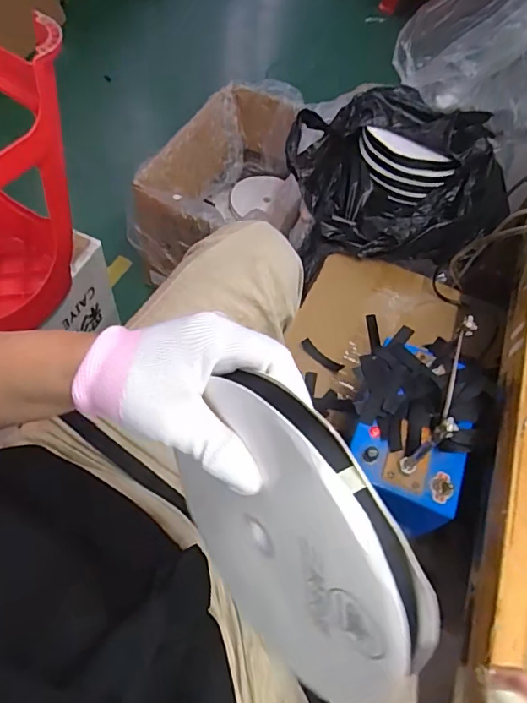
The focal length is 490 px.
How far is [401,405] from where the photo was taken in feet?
1.68

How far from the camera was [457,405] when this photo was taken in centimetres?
52.0

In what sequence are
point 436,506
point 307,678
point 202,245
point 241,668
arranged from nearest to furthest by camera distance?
point 307,678, point 241,668, point 436,506, point 202,245

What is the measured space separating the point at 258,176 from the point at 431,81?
0.79m

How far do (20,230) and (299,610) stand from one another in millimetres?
904

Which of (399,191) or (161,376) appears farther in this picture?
(399,191)

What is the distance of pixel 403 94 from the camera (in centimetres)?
83.7

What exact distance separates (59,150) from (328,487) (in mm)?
766

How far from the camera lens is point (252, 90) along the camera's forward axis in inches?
49.99

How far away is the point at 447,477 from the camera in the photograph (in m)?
0.48

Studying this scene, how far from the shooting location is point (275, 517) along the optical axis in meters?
0.26

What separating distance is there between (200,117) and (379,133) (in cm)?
54.1

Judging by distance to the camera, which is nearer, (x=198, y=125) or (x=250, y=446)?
(x=250, y=446)

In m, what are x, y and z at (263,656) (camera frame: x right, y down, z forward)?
(0.000, 0.253, 0.405)

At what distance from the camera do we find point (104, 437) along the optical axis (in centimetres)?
44.9

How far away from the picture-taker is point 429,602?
0.21m

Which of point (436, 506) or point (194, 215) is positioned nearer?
point (436, 506)

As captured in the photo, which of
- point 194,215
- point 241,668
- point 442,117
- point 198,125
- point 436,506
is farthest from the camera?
point 198,125

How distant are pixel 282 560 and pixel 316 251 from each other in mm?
633

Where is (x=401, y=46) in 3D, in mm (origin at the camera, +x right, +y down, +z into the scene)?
(206, -455, 729)

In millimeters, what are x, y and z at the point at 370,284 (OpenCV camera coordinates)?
(172, -108, 790)

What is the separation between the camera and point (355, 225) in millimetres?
818

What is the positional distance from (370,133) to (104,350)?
72.5 centimetres
